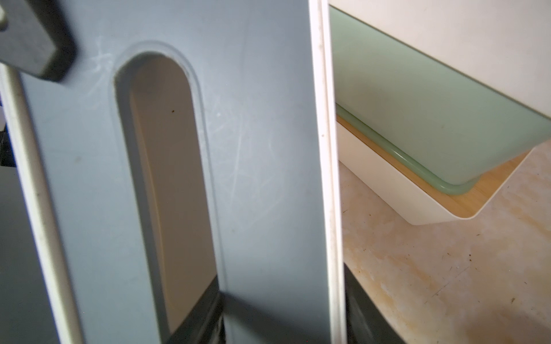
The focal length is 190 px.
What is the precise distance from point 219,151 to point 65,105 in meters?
0.060

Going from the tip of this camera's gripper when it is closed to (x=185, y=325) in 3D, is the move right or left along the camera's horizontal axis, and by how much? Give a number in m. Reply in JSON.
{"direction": "left", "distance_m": 0.030}

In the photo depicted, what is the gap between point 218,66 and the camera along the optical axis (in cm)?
6.1

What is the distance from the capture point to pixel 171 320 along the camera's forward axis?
83mm

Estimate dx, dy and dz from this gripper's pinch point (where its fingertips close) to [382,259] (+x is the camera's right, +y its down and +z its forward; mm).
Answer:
(138, 60, 159)

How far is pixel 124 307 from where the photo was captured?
8.1 centimetres

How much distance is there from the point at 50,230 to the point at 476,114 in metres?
0.224

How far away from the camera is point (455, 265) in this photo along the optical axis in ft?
0.779

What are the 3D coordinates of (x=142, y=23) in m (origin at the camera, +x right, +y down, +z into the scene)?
(-0.044, -0.044, 0.062)

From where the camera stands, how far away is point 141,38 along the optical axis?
0.063 m

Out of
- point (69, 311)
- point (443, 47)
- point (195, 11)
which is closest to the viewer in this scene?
point (195, 11)

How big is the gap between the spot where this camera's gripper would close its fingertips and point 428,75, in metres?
0.147

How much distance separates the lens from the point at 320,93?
2.35 inches

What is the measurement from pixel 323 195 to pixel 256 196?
0.90 inches

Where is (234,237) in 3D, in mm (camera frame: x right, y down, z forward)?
(-16, 23, 71)

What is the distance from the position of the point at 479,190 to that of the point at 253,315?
21.9 cm

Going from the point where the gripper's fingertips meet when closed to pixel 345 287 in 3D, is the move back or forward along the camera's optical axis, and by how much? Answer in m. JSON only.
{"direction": "back", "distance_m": 0.018}

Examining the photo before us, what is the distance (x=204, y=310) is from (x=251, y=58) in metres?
0.082

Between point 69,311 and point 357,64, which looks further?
point 357,64

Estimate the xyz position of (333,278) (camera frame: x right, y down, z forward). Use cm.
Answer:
(2.0, 3.6, 6.9)

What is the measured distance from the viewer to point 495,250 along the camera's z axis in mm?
234

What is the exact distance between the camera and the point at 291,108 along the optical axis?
0.061m

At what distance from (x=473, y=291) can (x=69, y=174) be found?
372 mm

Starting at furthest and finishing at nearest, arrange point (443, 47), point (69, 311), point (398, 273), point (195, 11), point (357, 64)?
point (398, 273), point (357, 64), point (443, 47), point (69, 311), point (195, 11)

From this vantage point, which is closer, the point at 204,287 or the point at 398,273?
the point at 204,287

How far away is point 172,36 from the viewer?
6.2 centimetres
